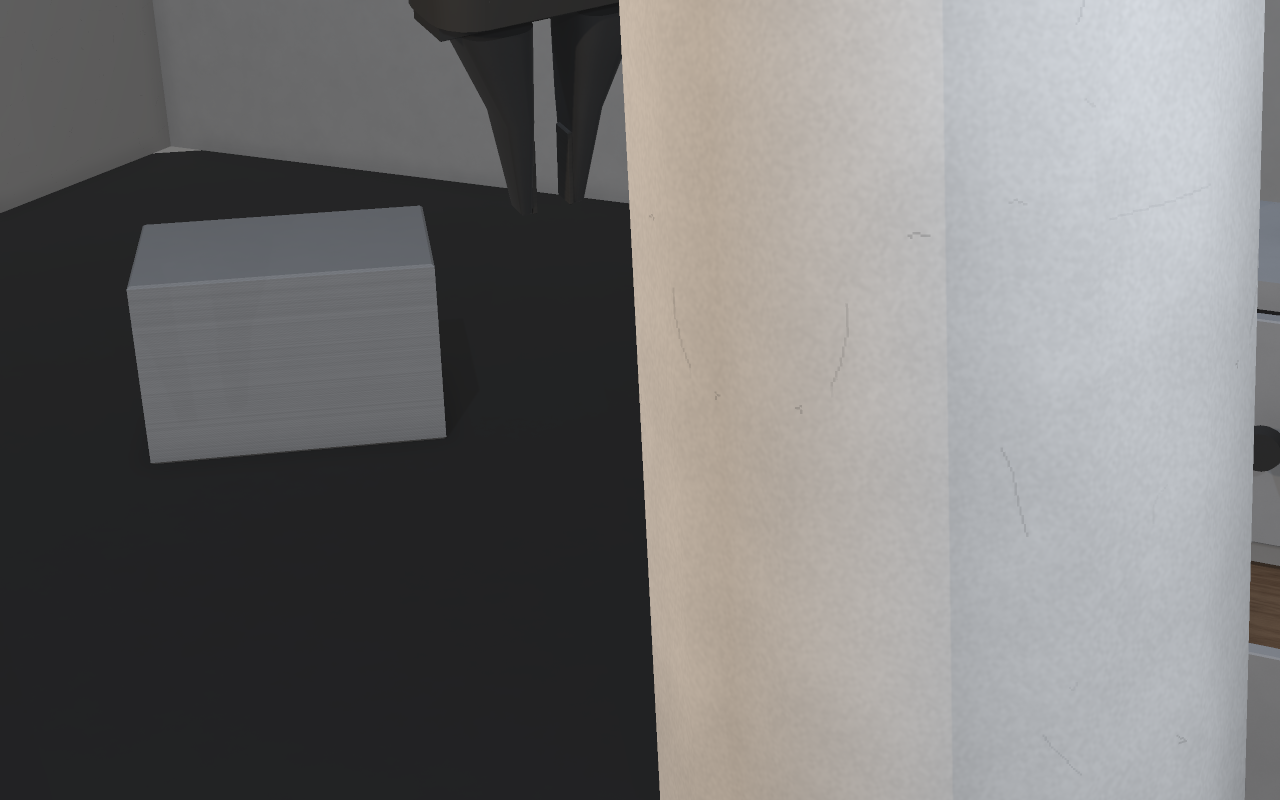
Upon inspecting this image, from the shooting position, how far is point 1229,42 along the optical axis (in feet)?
0.66

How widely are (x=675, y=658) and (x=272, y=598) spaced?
91.33 inches

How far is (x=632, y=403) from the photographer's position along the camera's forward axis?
306.3cm

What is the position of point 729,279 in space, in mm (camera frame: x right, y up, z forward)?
(10, 14, 207)

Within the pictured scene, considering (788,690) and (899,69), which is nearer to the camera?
(899,69)

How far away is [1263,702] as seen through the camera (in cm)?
106.5

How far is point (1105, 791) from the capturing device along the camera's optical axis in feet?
0.69

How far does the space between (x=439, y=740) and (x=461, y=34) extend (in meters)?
1.62

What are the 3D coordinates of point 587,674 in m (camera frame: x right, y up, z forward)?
(-0.065, -0.340, 2.292)

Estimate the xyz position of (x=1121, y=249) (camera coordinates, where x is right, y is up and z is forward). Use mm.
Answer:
(51, 16, 197)

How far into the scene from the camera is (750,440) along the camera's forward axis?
0.21 m

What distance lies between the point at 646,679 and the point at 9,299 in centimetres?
188.4

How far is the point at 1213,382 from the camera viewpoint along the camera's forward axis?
209mm

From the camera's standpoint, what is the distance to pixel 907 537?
0.20m

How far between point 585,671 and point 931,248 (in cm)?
213.6

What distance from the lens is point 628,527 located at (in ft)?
8.71

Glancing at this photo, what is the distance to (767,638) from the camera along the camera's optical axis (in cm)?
21.4

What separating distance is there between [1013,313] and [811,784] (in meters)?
0.06

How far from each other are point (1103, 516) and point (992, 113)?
0.152 feet
